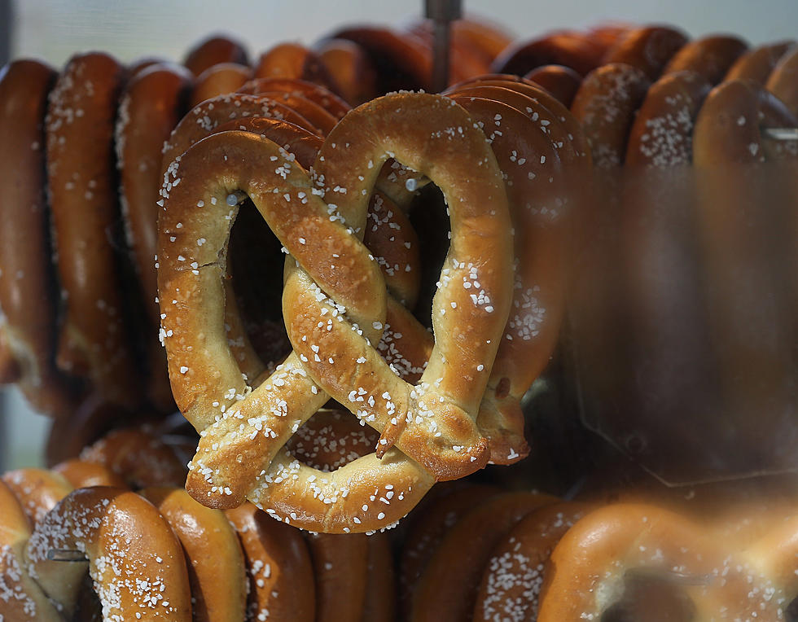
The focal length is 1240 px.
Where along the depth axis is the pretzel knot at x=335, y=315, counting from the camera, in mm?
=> 426 mm
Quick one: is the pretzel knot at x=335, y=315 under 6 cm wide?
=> Nope
